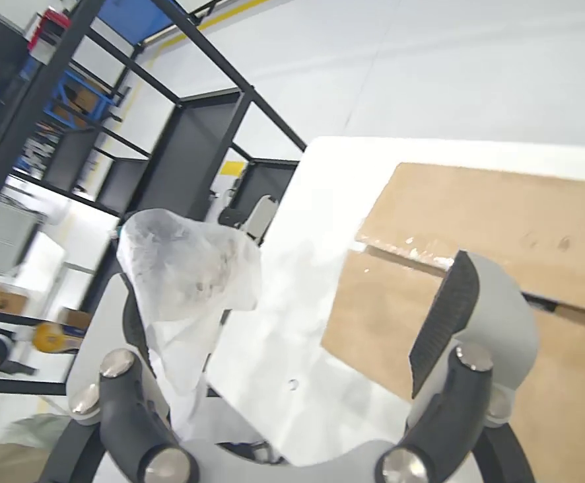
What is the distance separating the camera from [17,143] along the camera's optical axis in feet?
1.701

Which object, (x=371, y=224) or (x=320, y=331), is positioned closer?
(x=371, y=224)

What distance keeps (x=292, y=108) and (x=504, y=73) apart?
3.514 ft

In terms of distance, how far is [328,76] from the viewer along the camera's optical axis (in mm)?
1779

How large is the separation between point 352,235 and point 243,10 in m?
3.022

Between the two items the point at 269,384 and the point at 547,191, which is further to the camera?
the point at 269,384

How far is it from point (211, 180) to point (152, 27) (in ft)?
12.853

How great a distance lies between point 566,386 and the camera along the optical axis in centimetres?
21.9

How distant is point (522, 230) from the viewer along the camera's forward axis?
0.271m

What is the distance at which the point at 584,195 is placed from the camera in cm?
25.5

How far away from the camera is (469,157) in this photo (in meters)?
0.498

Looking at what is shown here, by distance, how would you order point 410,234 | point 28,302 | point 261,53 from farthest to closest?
point 261,53 → point 28,302 → point 410,234

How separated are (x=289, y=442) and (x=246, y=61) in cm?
252.5

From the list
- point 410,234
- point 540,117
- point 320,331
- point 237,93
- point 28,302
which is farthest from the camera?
point 28,302

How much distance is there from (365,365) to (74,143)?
74.33 inches

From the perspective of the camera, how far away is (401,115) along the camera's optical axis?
1.383 meters

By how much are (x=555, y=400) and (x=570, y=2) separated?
1622 mm

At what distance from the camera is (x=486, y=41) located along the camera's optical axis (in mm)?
1282

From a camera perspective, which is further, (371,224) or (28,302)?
(28,302)

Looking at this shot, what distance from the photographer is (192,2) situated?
3120mm

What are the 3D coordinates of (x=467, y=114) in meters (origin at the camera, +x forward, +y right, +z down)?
(1.203, 0.660, -0.469)

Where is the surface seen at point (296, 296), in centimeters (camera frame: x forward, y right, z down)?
(60.8, 0.1, 11.8)

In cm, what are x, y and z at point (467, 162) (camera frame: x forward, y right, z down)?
(49.7, 27.3, -11.6)
